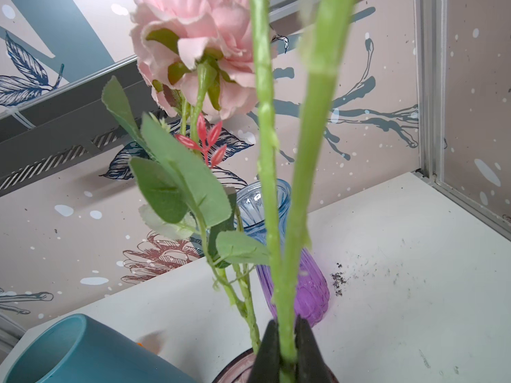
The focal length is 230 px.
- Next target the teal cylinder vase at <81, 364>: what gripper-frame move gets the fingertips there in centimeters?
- It needs 18.9 cm left, 13.5 cm down and 6.4 cm forward.
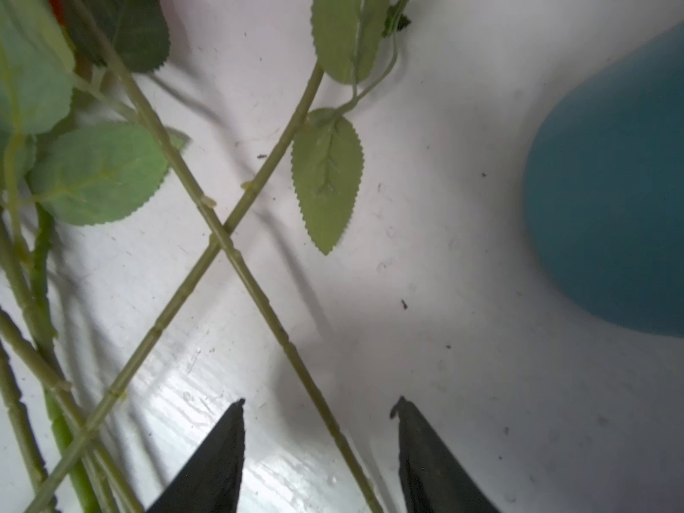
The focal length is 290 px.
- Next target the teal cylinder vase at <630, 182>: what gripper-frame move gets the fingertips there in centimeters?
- It needs 8.5 cm right, 6.8 cm up and 1.5 cm forward.
